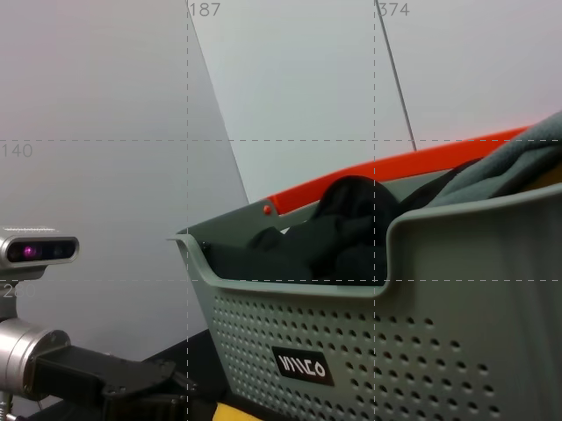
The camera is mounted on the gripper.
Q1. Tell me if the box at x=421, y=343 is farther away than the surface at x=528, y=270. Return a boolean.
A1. True

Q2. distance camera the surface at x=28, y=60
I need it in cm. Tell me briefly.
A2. Maybe 66.8 cm.

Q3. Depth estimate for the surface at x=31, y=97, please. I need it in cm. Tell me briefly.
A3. I'd say 66.8 cm.

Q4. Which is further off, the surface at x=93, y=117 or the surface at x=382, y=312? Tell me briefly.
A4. The surface at x=93, y=117 is the more distant one.

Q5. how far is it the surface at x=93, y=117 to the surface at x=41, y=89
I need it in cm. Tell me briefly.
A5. My estimate is 6.9 cm.

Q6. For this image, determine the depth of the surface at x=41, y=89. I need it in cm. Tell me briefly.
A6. 67.5 cm, roughly.

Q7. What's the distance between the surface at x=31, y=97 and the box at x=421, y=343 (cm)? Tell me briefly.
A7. My estimate is 59.5 cm.

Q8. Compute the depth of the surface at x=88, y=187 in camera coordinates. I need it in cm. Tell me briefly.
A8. Maybe 70.0 cm.

